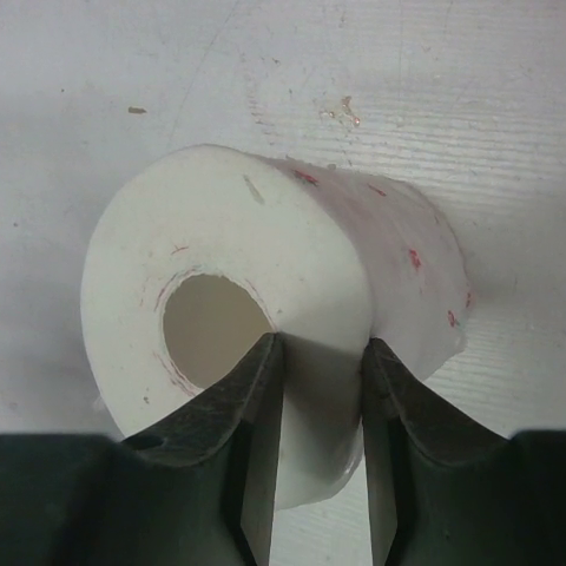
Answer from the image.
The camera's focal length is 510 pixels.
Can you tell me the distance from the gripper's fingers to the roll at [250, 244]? About 3.6 cm
